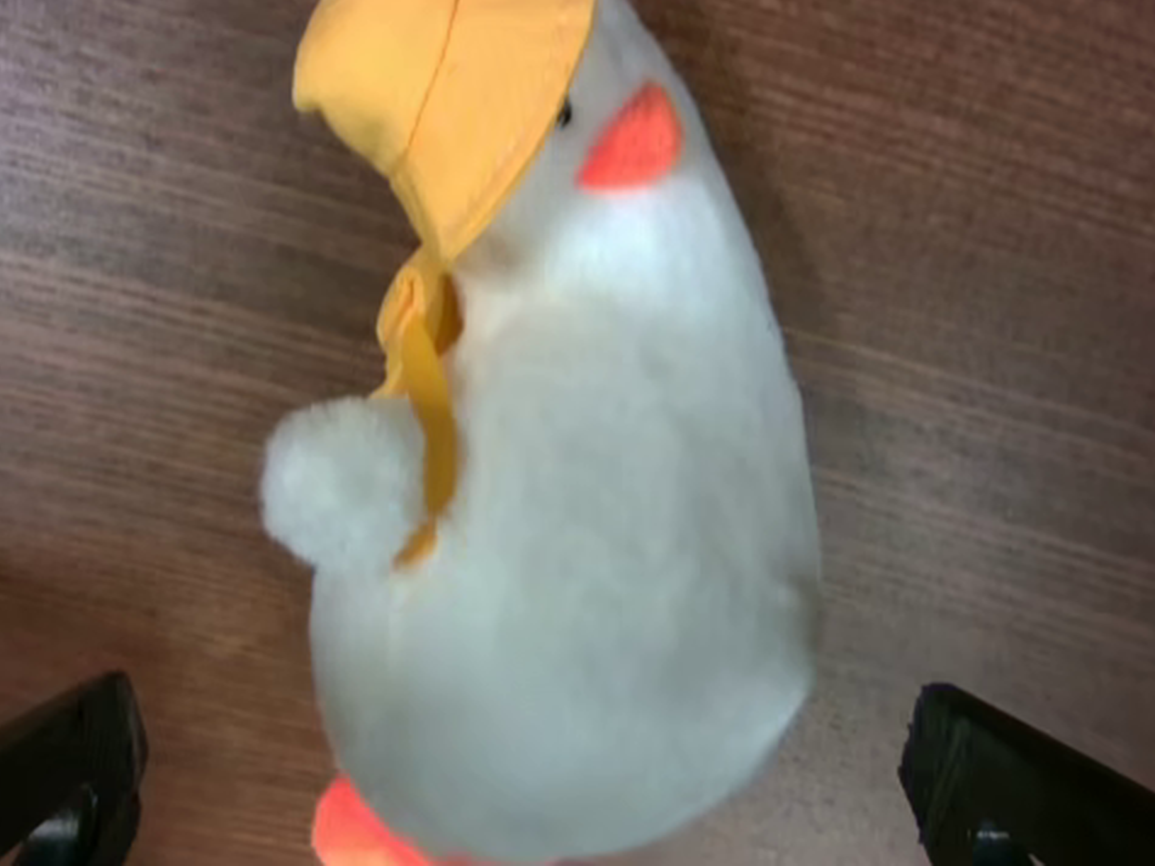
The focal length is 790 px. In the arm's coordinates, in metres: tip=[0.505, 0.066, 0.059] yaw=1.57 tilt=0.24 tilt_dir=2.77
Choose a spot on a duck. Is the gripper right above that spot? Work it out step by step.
Duck: pixel (541, 509)
Where the gripper would land: (536, 715)
Gap right in the image ≈ 0.001 m
Gap up in the image ≈ 0.024 m
Image right, in the arm's axes = (cos(yaw), sin(yaw)) = (cos(1.57), sin(1.57)) = (0.001, 1.000)
Image up, in the arm's axes = (-sin(yaw), cos(yaw)) = (-1.000, 0.001)
Move = gap right · image right + gap up · image up = 0.001 · (0.001, 1.000) + 0.024 · (-1.000, 0.001) = (-0.024, 0.001) m
Target = tip + move = (0.505, 0.066) + (-0.024, 0.001) = (0.481, 0.067) m
Length of the move = √((-0.024)² + 0.001²) = 0.024 m
Lined up (within 0.02 m)? 0.024 ≥ 0.02, so no
